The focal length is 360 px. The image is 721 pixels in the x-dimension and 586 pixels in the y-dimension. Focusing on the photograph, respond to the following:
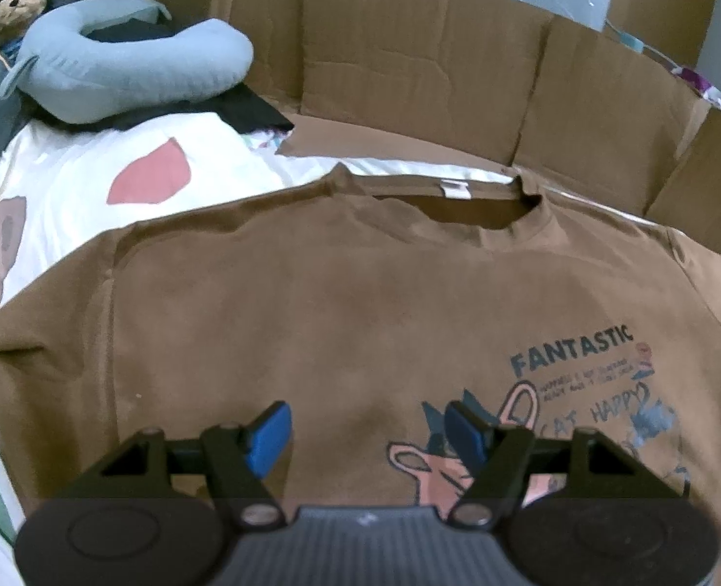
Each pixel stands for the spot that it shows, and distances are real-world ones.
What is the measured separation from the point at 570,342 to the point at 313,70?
435 mm

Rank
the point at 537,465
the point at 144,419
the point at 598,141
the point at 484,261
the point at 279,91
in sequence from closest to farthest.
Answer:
the point at 537,465 < the point at 144,419 < the point at 484,261 < the point at 598,141 < the point at 279,91

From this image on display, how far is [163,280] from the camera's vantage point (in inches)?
7.94

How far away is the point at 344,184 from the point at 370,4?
0.258m

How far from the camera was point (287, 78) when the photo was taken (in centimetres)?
43.4

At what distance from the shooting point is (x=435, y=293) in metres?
0.231

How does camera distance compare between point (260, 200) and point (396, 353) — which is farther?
point (260, 200)

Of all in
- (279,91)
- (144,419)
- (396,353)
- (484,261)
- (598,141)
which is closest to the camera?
(144,419)

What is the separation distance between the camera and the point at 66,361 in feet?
0.475

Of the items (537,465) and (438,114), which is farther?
(438,114)

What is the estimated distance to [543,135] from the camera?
36.9 centimetres

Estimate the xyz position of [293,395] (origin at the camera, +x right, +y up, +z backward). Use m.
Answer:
(-0.034, -0.051, -0.175)

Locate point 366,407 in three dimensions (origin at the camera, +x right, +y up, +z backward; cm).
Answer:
(0.3, -5.8, -17.7)

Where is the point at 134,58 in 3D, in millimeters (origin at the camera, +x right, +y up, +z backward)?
(-202, 211, -223)

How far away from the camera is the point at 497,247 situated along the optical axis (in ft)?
0.872

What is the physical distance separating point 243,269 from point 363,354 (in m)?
0.095

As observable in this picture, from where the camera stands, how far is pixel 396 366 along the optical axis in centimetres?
19.4

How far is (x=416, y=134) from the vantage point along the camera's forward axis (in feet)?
1.419

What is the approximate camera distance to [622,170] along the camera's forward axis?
0.347 m

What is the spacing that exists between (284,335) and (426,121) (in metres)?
0.349

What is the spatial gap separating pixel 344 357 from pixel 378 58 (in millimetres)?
373

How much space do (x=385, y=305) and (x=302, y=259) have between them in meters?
0.064

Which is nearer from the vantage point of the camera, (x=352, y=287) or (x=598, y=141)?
(x=352, y=287)
